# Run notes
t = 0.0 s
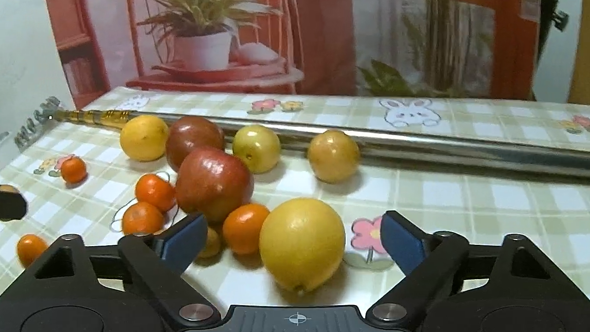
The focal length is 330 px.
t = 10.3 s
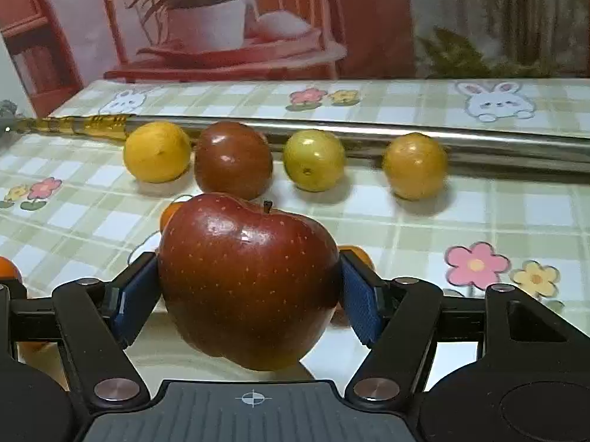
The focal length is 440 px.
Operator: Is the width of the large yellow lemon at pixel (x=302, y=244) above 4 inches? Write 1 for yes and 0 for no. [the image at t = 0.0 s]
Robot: 0
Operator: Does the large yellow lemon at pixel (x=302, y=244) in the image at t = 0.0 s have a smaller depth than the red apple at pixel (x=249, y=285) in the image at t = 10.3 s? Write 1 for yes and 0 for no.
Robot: 0
